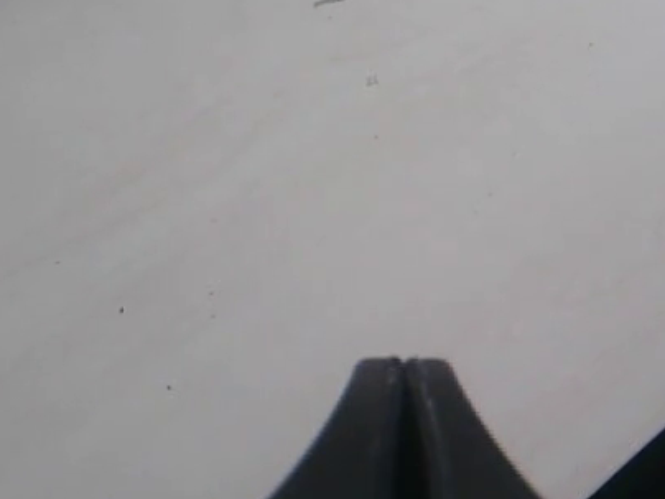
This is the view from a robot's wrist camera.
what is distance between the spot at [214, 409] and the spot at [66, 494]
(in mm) 51 millimeters.
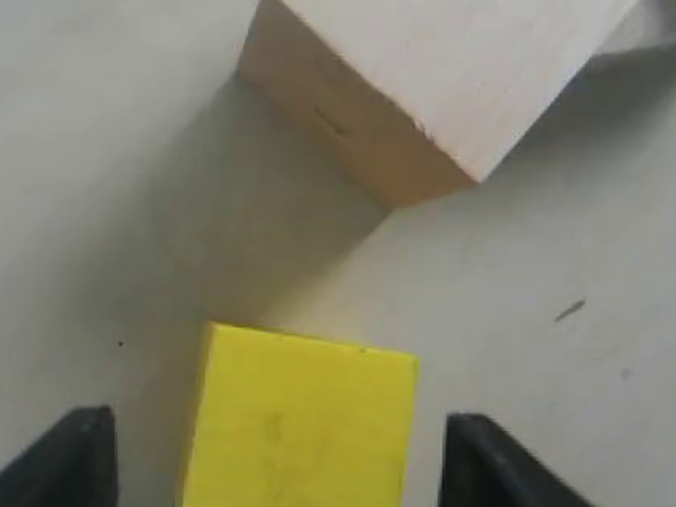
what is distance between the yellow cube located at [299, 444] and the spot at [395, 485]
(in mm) 29 millimeters.
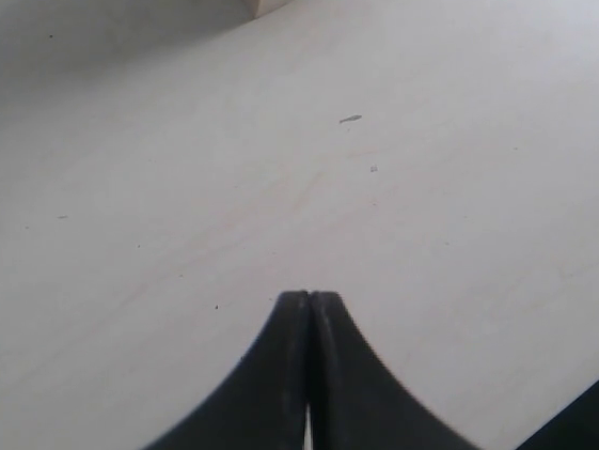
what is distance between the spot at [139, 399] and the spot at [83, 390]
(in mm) 27 millimeters.
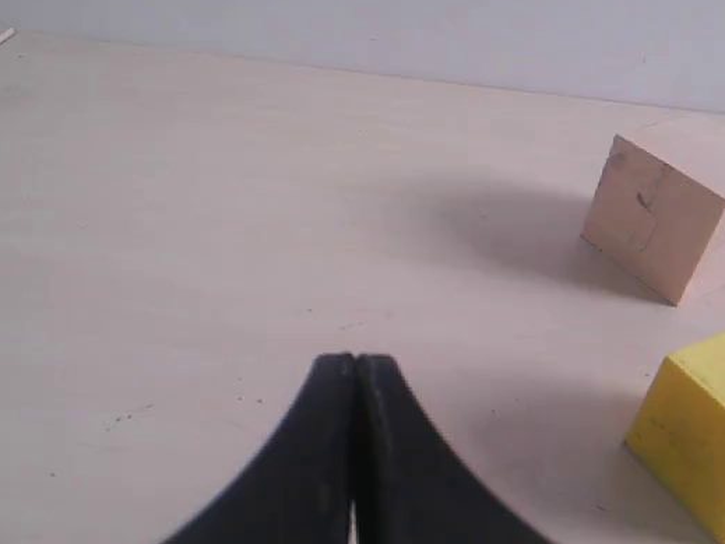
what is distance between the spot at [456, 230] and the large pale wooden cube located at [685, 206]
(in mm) 137 millimeters.
